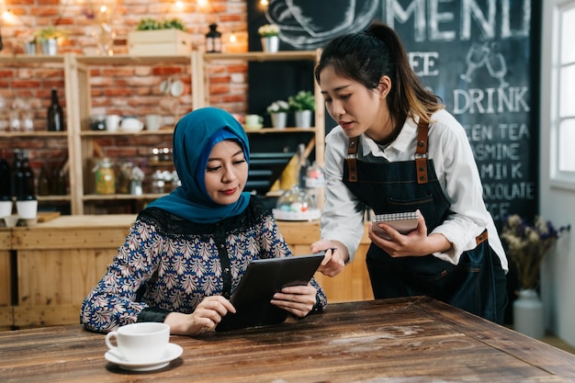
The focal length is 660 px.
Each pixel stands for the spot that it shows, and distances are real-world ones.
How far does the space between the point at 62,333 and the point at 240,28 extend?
12.3 feet

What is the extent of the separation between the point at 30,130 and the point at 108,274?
11.3 ft

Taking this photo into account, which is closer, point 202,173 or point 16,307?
point 202,173

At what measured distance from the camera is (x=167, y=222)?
1936 millimetres

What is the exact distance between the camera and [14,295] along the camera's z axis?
13.2ft

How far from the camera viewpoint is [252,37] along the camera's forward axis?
5.01 m

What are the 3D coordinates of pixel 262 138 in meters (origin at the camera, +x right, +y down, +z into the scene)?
(-0.19, -0.40, 5.05)

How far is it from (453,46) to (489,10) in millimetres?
380

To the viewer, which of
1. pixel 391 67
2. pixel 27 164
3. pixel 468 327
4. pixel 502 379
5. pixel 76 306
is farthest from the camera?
pixel 27 164

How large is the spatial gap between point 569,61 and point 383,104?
307cm

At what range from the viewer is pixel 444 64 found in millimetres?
5020

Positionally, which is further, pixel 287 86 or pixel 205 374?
pixel 287 86

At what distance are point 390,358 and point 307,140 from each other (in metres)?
3.67

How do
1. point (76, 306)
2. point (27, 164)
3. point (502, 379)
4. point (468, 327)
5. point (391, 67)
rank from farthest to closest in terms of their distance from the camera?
point (27, 164)
point (76, 306)
point (391, 67)
point (468, 327)
point (502, 379)

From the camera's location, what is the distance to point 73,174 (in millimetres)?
4746

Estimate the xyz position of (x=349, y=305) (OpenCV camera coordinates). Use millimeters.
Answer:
(182, 334, 1952)

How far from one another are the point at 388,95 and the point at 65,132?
10.6ft

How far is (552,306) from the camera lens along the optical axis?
473 centimetres

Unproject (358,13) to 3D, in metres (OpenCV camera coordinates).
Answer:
(0.53, -1.33, 4.96)

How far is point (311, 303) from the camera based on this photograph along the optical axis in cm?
179

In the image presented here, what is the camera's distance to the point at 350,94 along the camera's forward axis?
6.61ft

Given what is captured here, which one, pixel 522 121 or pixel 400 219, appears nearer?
pixel 400 219

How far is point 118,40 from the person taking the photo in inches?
200
